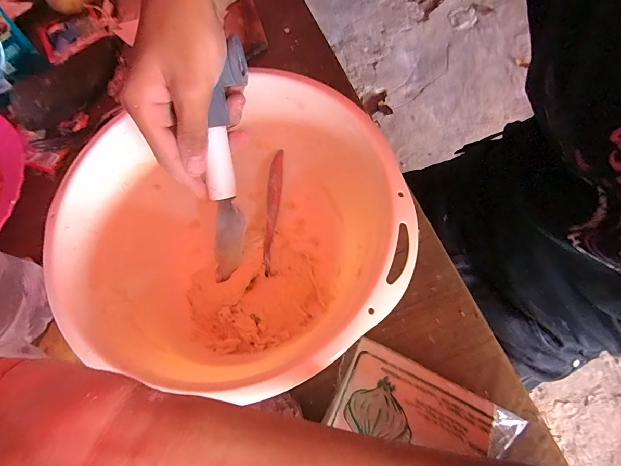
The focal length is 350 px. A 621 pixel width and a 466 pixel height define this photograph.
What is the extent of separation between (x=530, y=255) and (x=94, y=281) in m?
0.402

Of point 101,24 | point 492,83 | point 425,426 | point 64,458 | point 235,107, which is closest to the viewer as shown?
point 64,458

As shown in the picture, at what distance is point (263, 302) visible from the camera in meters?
0.295

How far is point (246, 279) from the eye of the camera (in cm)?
30.3

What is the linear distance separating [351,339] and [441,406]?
0.315 feet

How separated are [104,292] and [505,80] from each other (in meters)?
1.459

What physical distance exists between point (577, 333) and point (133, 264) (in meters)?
0.443

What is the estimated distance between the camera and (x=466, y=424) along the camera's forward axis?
0.782 feet

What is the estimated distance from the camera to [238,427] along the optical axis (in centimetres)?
12.2

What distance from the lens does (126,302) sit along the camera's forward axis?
0.894 ft

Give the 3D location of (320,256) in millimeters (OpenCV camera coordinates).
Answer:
(9, 21, 324)

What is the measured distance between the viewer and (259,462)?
0.385 feet

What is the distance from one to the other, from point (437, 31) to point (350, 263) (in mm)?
1485

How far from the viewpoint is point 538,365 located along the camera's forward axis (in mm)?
411

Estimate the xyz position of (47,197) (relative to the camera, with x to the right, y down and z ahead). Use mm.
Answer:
(-287, -38, 387)

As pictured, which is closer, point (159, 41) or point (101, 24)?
point (159, 41)

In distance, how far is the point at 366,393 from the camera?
0.247m

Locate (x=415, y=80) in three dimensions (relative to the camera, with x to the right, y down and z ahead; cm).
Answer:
(39.4, -56.8, 132.1)

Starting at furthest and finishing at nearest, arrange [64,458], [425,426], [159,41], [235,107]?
[235,107] > [425,426] > [159,41] > [64,458]

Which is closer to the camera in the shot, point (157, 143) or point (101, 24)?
point (157, 143)

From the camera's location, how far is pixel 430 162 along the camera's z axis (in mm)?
1157

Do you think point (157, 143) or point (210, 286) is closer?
point (157, 143)

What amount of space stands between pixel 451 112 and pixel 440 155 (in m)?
0.209
